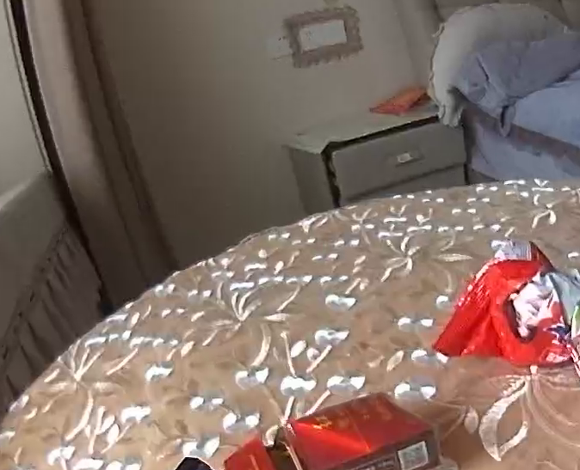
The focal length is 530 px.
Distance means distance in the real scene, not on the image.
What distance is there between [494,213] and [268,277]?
23.1 centimetres

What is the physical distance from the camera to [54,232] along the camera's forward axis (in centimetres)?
113.9

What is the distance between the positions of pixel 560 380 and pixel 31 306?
0.793m

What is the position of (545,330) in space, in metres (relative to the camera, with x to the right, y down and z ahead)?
(0.134, 0.049, 0.254)

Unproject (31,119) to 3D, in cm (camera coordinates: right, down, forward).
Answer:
(-69.0, -32.0, 125.8)

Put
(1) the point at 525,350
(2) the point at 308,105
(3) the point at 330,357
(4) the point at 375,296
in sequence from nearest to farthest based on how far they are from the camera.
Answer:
(1) the point at 525,350, (3) the point at 330,357, (4) the point at 375,296, (2) the point at 308,105

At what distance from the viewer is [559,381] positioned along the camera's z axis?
254 millimetres

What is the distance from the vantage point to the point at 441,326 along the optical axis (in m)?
0.343

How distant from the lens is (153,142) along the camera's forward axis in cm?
177.1

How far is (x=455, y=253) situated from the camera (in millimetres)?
439

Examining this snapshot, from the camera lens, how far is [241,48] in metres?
1.772

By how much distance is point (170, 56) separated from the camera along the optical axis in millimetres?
1711

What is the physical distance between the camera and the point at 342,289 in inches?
17.04

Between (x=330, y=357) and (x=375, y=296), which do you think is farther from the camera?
(x=375, y=296)

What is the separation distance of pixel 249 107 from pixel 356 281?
1.492 metres

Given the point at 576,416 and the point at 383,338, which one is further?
the point at 383,338

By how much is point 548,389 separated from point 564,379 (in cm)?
1.2

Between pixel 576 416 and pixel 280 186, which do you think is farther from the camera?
pixel 280 186

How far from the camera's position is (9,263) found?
0.787 m

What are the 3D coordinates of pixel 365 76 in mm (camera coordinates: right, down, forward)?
(254, -598, 1918)

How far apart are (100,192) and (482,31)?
124.4 centimetres

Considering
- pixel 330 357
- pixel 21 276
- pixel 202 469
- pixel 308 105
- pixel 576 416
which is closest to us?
pixel 202 469

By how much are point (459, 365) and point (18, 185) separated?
4.098 ft
